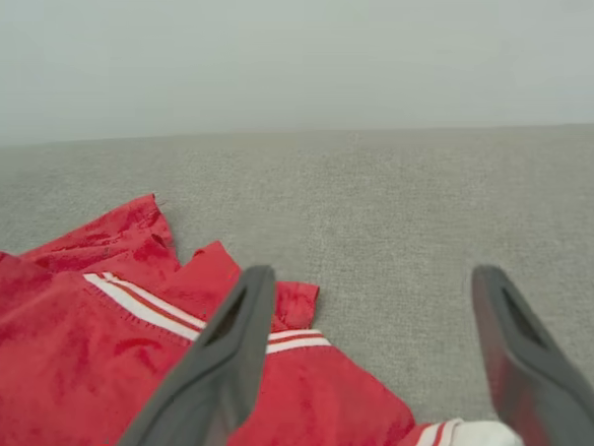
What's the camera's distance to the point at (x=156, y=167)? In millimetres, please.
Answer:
468 millimeters
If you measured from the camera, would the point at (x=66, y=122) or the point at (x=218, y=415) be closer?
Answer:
the point at (x=218, y=415)
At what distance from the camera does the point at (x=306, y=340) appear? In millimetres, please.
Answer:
247 millimeters
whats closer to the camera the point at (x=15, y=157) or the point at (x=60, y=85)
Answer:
the point at (x=15, y=157)
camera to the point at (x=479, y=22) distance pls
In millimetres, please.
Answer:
557 millimeters
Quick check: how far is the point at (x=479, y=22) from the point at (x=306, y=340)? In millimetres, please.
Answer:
471 millimeters
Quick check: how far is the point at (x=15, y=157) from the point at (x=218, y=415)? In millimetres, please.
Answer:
550 millimeters
